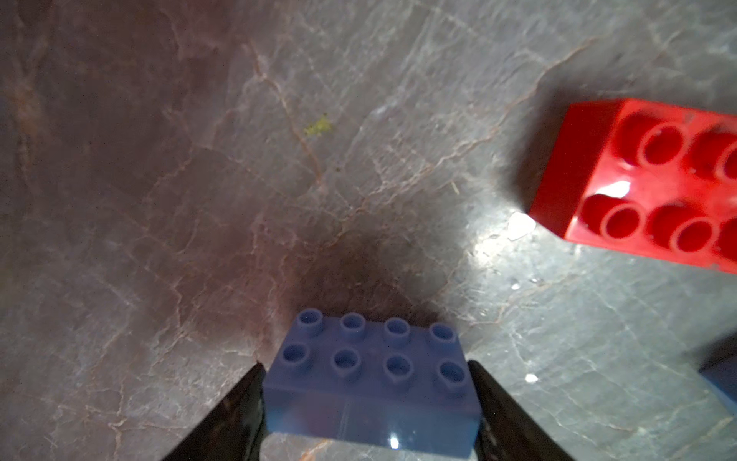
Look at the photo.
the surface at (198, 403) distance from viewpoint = 12.9cm
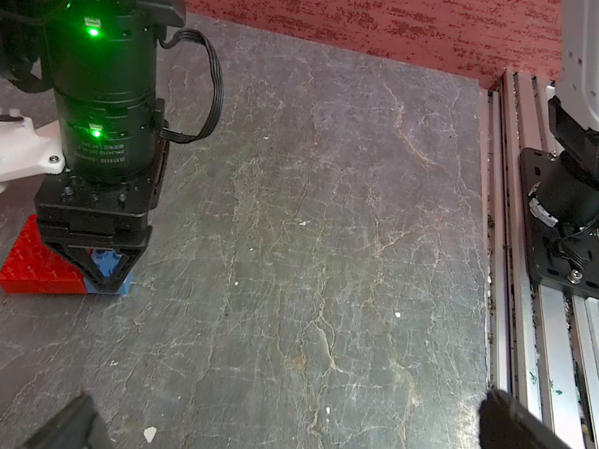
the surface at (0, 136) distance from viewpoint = 24.8cm
